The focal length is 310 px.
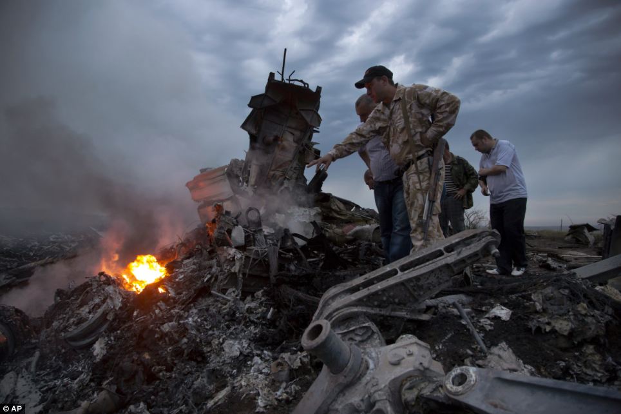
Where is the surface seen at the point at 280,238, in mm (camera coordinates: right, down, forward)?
(-458, 488, 4723)

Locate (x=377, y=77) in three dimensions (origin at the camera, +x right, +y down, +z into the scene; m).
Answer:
(0.71, -1.38, 3.28)

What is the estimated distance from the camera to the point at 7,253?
20.5 feet

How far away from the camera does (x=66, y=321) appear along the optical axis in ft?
14.4

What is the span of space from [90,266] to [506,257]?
8.72 m

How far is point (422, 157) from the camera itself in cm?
309

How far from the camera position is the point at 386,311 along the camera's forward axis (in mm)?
2158

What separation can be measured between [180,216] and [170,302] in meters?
8.86

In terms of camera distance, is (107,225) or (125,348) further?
(107,225)

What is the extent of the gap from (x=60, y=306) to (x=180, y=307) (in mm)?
2292

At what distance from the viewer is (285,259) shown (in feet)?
14.6

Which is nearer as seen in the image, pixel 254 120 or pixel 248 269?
pixel 248 269

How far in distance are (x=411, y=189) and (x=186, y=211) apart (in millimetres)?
11342

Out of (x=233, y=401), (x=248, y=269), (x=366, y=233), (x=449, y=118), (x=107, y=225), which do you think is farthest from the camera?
(x=107, y=225)

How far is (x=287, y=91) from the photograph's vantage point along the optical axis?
8.40m

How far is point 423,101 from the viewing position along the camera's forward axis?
3.07 metres

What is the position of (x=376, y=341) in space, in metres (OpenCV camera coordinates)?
(0.43, 0.87, 2.00)

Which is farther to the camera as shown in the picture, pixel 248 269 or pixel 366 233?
pixel 366 233

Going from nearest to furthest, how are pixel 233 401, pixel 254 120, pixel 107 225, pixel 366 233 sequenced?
1. pixel 233 401
2. pixel 366 233
3. pixel 254 120
4. pixel 107 225

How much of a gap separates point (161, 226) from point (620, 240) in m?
12.2

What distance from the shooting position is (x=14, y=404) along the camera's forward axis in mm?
3184

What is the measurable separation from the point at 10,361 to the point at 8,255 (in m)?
3.31

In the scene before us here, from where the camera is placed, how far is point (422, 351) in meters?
1.62
